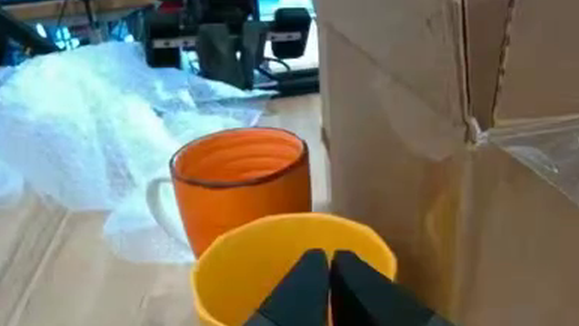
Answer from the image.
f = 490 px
Query: Does the yellow mug located at (254, 254) lie left or right of the jaws?
Result: left
Query: How much further along its pointing direction must the tool tip go to reach the level of the yellow mug located at (254, 254)? [mm]
Result: 121 millimeters
Query: The bubble wrap located at (71, 125) is on the left or the right of the end effector?
Result: left
Query: Please estimate how far the bubble wrap located at (71, 125) lies ahead of the gripper tips along its pointing axis. [mm]
Result: 367 millimeters
